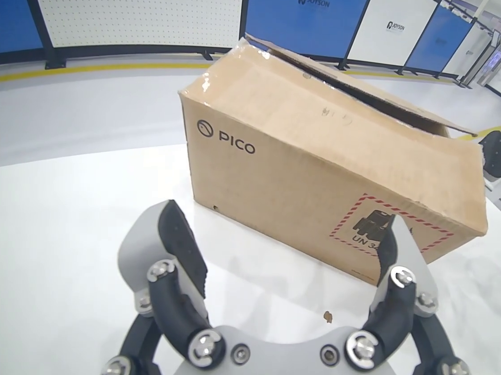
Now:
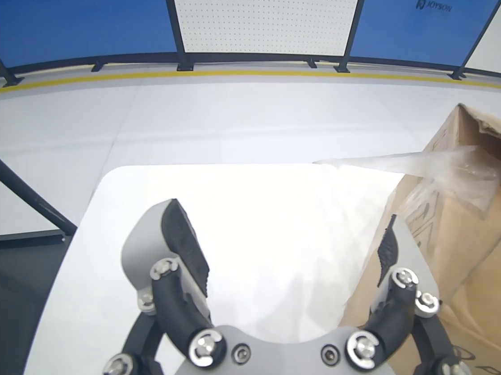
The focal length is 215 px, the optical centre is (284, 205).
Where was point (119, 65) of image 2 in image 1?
out of view
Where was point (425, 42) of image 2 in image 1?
[311, 36]
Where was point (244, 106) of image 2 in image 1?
[136, 104]
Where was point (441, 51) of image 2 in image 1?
[325, 45]
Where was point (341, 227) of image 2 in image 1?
hidden
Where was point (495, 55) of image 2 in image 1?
[370, 46]
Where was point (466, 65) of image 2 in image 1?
[348, 56]
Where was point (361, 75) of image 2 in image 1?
hidden
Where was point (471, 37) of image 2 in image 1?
[349, 30]
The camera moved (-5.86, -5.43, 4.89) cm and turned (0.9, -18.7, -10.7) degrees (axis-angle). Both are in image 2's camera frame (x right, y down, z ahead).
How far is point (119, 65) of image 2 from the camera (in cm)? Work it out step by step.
Match in image 1: out of view, so can't triangulate
Depth ≈ 176.3 cm
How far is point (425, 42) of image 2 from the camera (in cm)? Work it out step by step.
Match in image 1: (311, 36)
Lens distortion: too large to triangulate
Depth ≈ 197.8 cm
